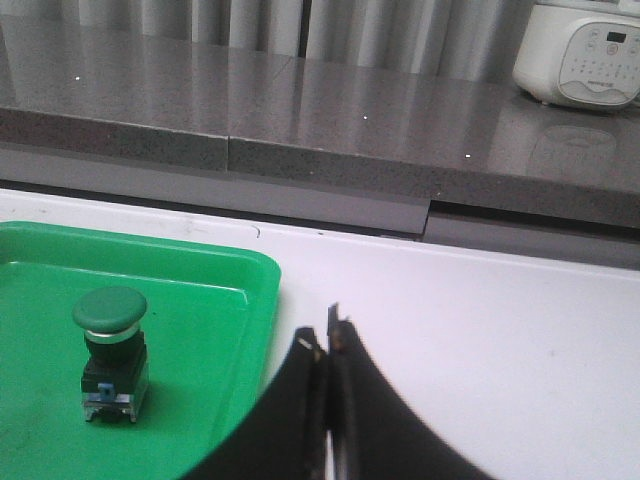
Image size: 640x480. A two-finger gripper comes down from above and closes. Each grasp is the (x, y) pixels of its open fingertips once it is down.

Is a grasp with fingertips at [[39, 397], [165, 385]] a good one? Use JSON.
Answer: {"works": false, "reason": "misses"}

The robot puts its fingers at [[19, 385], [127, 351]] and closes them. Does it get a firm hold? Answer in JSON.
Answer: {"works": false, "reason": "finger_hits_object"}

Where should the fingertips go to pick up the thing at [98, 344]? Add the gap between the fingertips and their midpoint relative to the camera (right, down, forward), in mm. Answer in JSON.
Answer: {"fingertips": [[53, 355], [166, 338]], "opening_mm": 60, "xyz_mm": [-120, 69, 290]}

